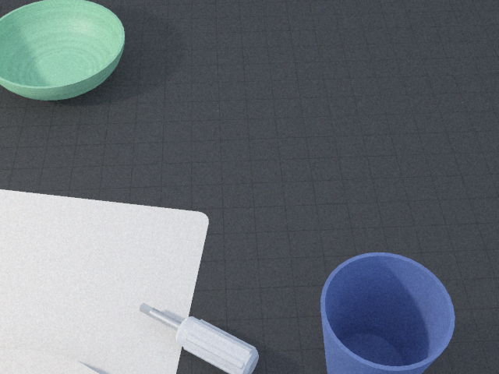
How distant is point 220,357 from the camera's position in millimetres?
514

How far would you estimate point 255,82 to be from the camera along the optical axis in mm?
746

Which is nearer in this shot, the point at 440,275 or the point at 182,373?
the point at 182,373

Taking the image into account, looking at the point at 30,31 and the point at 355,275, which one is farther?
the point at 30,31

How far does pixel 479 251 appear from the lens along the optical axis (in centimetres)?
60.5

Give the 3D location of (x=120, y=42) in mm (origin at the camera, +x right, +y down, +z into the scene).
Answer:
(-142, -159, 736)

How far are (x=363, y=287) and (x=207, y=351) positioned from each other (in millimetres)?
130

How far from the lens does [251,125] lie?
70.5 cm

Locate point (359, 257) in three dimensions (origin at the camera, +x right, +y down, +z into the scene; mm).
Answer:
(80, 51, 482)

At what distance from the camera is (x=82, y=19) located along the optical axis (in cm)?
77.4

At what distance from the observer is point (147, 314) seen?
54.6 cm

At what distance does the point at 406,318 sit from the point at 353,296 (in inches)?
1.75

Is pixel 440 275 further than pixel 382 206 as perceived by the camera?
No

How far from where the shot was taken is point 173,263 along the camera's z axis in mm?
594

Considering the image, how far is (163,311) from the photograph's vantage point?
0.564 meters

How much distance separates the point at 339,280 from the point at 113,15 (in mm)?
428

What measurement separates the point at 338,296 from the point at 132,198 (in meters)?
0.241

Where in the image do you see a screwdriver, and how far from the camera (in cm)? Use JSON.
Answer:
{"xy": [209, 342], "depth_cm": 51.9}
